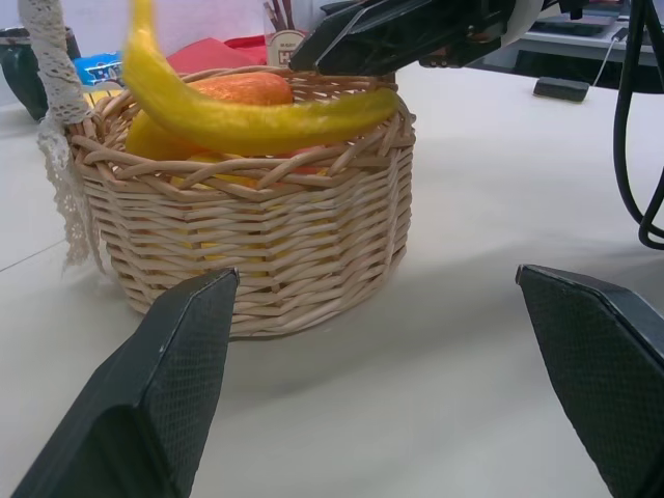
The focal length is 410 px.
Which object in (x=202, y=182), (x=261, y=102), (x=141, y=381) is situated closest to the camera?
(x=141, y=381)

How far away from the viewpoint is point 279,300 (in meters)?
0.210

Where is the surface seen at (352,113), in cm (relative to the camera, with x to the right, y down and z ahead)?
(1.0, -6.8, 20.1)

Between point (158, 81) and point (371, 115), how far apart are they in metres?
0.101

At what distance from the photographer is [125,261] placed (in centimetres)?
22.1

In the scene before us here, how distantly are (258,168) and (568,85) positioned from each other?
25.00 inches

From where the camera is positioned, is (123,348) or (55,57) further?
(55,57)

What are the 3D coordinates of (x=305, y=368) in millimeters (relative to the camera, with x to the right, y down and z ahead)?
(-14, 60, 209)

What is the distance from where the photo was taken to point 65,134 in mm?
200

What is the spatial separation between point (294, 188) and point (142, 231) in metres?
0.079

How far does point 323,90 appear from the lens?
317 millimetres

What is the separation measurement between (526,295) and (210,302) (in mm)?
73

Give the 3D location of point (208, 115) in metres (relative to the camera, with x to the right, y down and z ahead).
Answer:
(-0.057, -0.062, 0.185)

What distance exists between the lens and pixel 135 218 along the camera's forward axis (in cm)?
19.0

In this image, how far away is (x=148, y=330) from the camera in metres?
0.067

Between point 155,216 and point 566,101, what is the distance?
0.649 metres

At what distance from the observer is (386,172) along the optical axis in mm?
203

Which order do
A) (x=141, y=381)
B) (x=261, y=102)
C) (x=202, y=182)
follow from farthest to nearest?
1. (x=261, y=102)
2. (x=202, y=182)
3. (x=141, y=381)

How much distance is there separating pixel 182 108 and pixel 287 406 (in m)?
0.146

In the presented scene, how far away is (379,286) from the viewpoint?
25.7 centimetres

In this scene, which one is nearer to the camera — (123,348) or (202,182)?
(123,348)

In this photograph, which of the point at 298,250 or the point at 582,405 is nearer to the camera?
the point at 582,405

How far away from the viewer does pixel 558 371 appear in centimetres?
8.4
